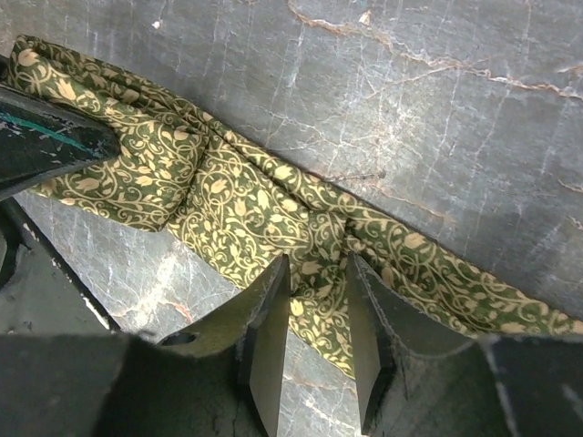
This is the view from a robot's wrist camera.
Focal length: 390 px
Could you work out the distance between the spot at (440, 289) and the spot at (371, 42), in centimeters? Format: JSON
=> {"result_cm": 9.2}
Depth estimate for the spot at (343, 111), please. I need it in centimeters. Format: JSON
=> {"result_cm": 14.8}
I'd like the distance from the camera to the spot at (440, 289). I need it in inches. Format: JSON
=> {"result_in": 5.3}
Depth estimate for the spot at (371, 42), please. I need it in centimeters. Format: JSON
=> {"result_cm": 13.9}
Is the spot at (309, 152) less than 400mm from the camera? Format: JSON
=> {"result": true}
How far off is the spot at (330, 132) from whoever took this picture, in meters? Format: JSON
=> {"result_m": 0.153}
